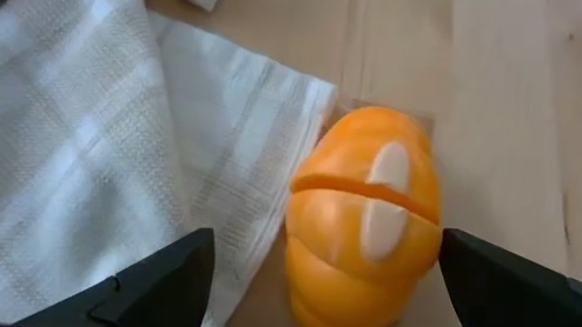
Please report the distance between the fingertips and the small orange plastic toy fruit. Report lengths in cm. Answer in JSON. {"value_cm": 2}
